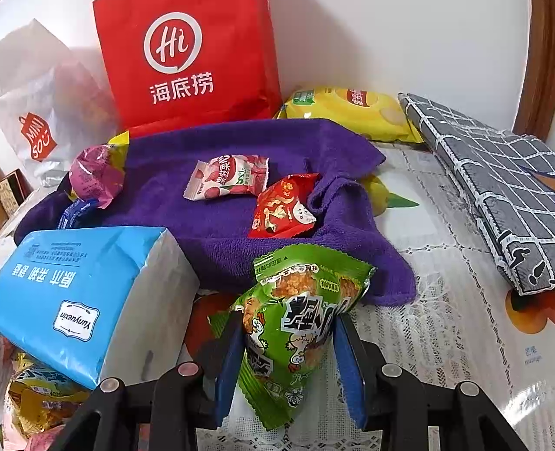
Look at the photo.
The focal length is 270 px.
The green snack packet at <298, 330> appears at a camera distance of 9.0 cm.
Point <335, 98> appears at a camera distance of 32.0 cm.
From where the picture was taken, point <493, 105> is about 33.2 cm away.
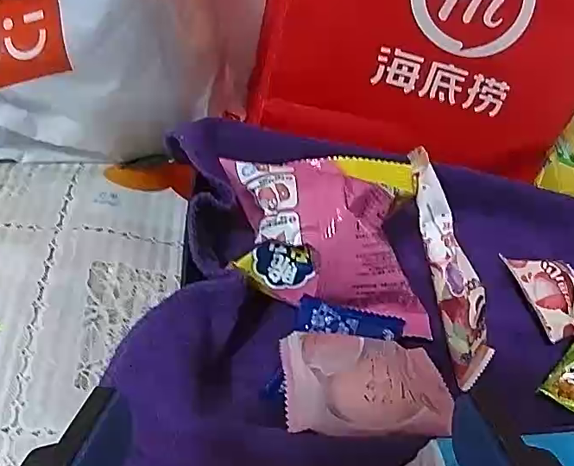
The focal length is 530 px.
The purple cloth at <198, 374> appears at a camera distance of 19.6 cm.
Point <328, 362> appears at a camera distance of 20.2 cm.
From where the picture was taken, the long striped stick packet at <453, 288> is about 24.9 cm away.
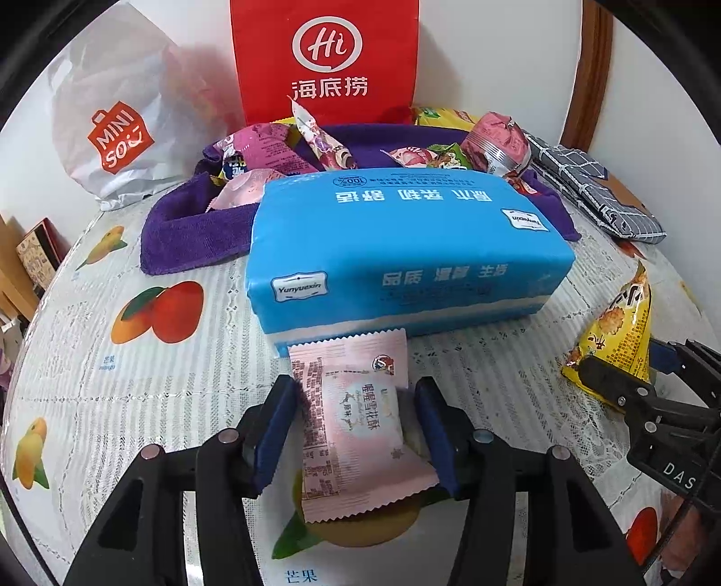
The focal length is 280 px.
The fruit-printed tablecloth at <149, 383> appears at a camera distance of 12.1 cm.
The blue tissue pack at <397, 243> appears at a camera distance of 9.8 cm.
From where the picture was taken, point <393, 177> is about 12.8 cm away.
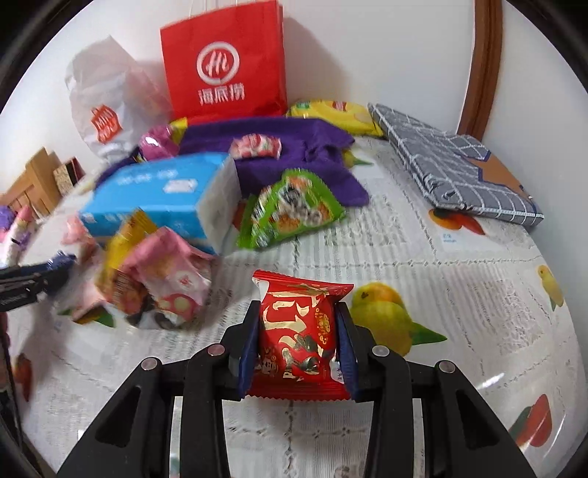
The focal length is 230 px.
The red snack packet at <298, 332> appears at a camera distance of 9.1 cm.
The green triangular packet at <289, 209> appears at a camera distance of 16.9 cm.
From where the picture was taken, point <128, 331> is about 12.6 cm away.
